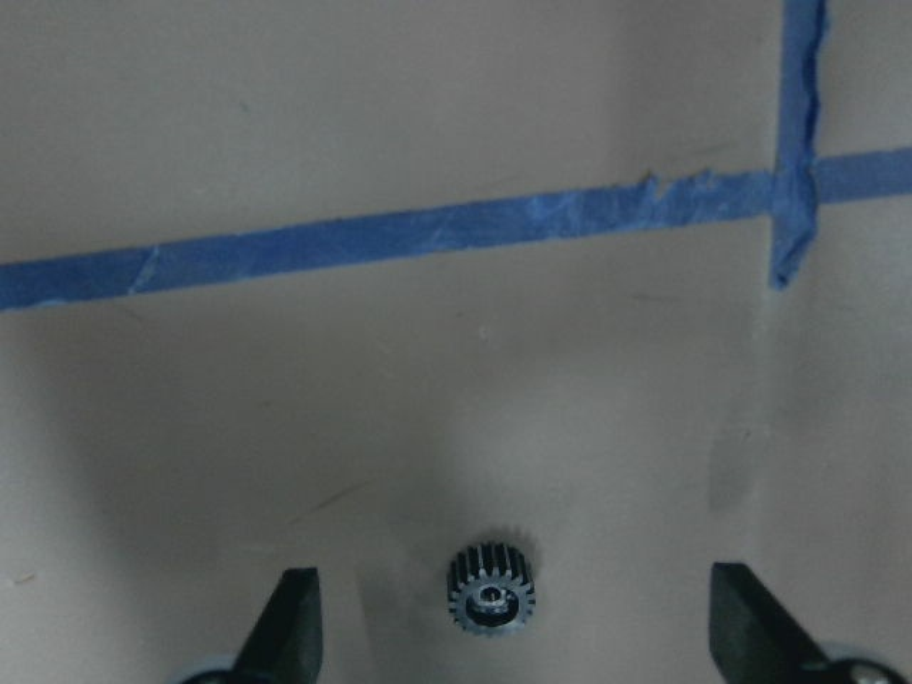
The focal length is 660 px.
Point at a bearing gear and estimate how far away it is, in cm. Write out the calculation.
Pixel: (489, 580)
Edge pixels: (484, 543), (496, 635)
Apparent size = √((496 - 484)² + (635 - 543)²) = 93 px
Physical size ≈ 2.3 cm
Depth = focal length · physical size / apparent size = 660 · 2.3 / 93 = 16.3 cm
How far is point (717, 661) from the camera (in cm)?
14.3
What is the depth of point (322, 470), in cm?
16.0
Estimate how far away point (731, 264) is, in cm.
14.6
